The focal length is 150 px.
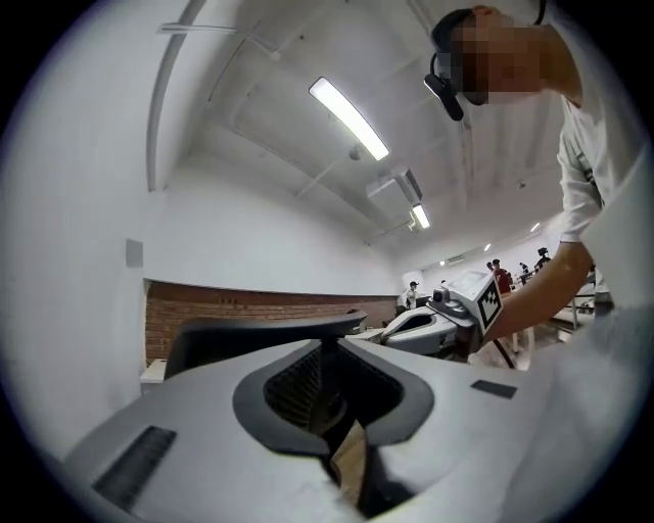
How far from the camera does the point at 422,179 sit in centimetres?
294.6

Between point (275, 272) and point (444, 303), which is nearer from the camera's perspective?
point (444, 303)

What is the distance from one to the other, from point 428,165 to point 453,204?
197.6 centimetres

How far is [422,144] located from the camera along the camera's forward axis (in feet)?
7.152

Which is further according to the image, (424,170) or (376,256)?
(376,256)

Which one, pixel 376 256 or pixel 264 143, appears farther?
pixel 376 256

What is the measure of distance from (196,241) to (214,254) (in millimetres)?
237

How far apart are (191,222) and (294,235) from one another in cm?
145.5

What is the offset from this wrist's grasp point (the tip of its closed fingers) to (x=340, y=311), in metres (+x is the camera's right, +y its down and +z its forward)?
(0.201, 0.886, 2.727)

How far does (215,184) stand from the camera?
1622mm

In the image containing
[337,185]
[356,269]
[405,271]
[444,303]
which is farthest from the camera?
[405,271]

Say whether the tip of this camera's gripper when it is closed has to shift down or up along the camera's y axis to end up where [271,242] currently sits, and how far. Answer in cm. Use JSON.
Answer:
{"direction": "up", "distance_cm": 32.0}

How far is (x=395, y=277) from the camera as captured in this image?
502.2 centimetres

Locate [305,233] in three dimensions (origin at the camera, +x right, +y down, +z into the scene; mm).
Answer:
(-426, -488, 2614)

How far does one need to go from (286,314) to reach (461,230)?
5197 millimetres

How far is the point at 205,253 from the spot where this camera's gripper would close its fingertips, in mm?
1848

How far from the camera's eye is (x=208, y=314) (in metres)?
1.323

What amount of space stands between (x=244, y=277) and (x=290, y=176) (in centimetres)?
183.0

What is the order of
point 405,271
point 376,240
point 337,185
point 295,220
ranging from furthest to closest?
point 405,271, point 376,240, point 337,185, point 295,220

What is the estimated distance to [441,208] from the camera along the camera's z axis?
3.906 m

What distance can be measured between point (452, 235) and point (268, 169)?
16.820 feet

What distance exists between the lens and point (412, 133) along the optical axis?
200.0 cm

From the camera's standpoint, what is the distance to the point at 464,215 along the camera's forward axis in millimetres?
3770

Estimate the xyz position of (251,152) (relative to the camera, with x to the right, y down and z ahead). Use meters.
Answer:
(-1.152, -1.617, 1.864)

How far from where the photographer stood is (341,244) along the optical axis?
333.3 cm

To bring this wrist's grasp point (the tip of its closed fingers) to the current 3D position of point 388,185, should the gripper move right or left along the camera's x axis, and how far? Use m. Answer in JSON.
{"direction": "right", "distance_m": 0.963}

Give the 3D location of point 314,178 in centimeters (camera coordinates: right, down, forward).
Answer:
(-26.6, -143.5, 245.2)
